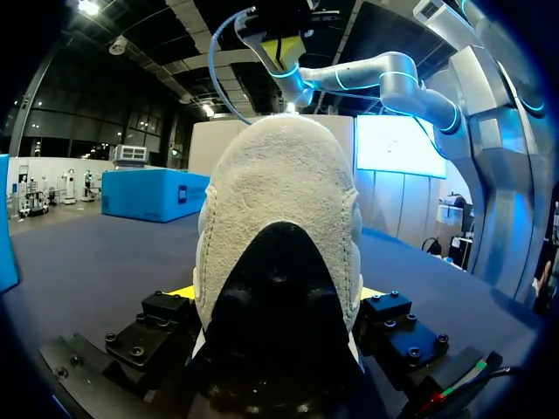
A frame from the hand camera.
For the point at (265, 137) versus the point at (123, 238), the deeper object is the point at (123, 238).
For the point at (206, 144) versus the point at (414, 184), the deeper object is the point at (206, 144).
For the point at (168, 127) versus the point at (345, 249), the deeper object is the point at (168, 127).
